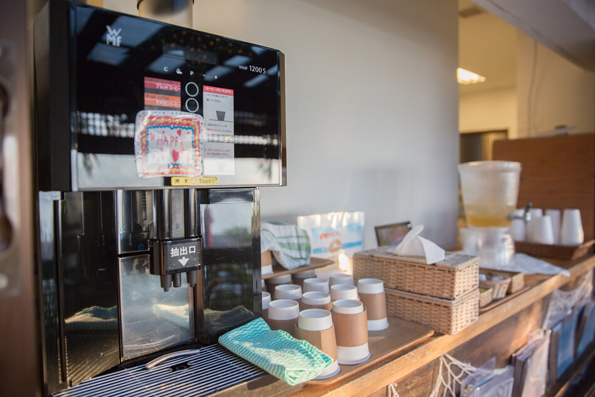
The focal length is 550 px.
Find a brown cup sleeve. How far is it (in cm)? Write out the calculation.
Pixel: (320, 340)
Edges: (295, 328), (336, 347)
Size in pixels = √((336 − 295)² + (347 − 328)²) = 45 px
Real size ≈ 7.0 cm
Distance = focal length × real size / size in pixels = 550 × 7.0 / 45 = 85.6 cm
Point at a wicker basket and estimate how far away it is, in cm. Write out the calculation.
Pixel: (419, 273)
Edges: (353, 264), (478, 279)
Size in pixels = √((478 − 353)² + (279 − 264)²) = 126 px
Real size ≈ 26.4 cm
Distance = focal length × real size / size in pixels = 550 × 26.4 / 126 = 115.2 cm
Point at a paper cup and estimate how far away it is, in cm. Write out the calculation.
Pixel: (351, 332)
Edges: (347, 299), (354, 364)
Size in pixels = √((354 − 347)² + (364 − 299)²) = 65 px
Real size ≈ 11.0 cm
Distance = focal length × real size / size in pixels = 550 × 11.0 / 65 = 93.1 cm
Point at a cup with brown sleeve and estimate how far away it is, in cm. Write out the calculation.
Pixel: (319, 336)
Edges: (308, 308), (334, 374)
Size in pixels = √((334 − 308)² + (374 − 308)²) = 71 px
Real size ≈ 11.2 cm
Distance = focal length × real size / size in pixels = 550 × 11.2 / 71 = 86.8 cm
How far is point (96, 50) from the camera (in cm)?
72.9
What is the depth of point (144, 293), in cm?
84.0
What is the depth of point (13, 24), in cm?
58.2
